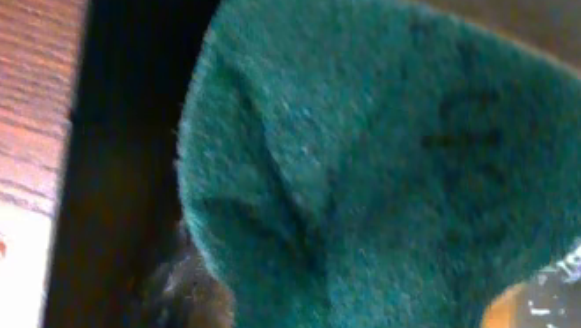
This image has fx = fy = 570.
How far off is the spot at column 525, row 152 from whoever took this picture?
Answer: 7.3cm
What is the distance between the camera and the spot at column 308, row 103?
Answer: 8.1cm
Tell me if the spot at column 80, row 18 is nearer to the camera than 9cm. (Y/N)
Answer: N
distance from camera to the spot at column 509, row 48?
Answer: 7.1cm
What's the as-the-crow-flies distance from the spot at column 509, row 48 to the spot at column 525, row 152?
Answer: 1.4cm
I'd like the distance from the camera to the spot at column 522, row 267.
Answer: 7.5cm
